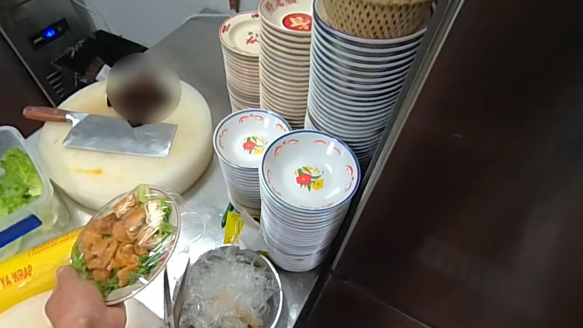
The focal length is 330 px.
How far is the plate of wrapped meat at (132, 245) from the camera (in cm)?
39.9
